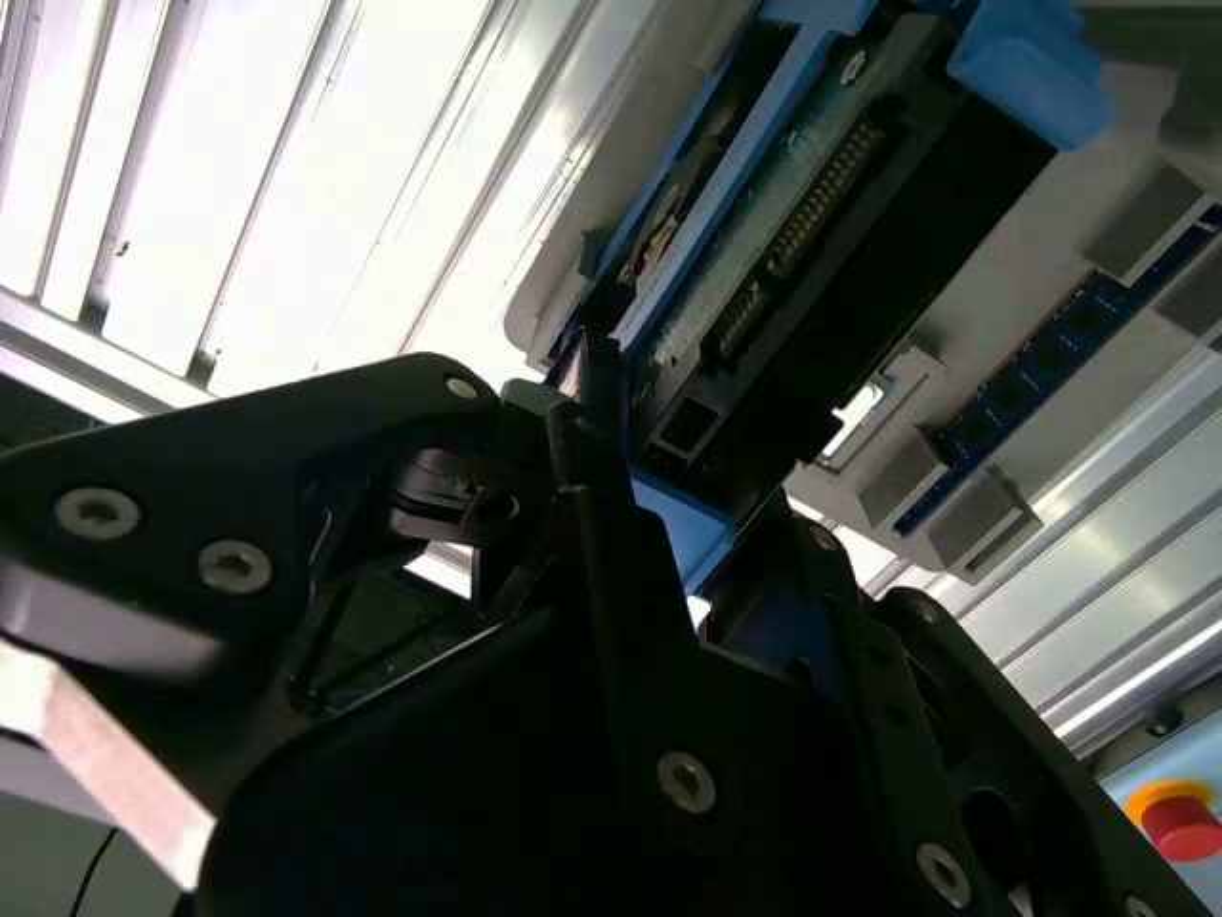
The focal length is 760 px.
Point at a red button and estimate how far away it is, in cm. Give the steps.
Pixel: (1180, 826)
Edges: (1181, 797), (1181, 860)
Size in pixels = 860 − 797 = 63 px
Real size ≈ 2.7 cm
Distance = focal length × real size / size in pixels = 760 × 2.7 / 63 = 32.6 cm
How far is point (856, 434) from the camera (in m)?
0.268
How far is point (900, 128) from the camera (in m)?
0.100
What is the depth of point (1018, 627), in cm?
33.9
